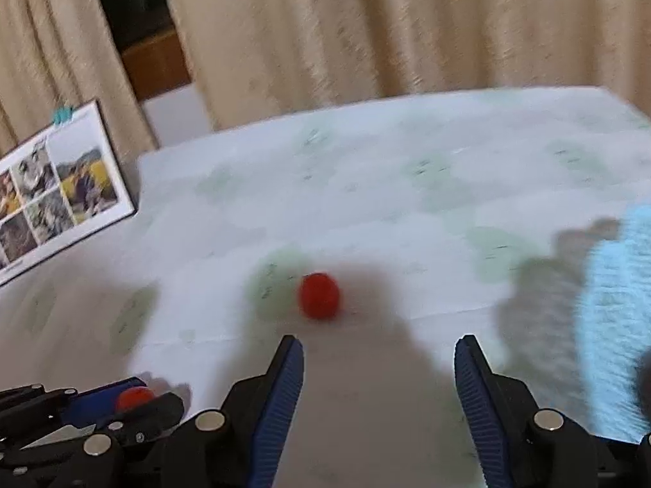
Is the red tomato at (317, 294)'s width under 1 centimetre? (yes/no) No.
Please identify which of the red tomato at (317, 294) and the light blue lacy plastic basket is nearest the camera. Should be the light blue lacy plastic basket.
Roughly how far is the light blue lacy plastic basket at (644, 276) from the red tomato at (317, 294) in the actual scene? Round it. 18 centimetres or so.
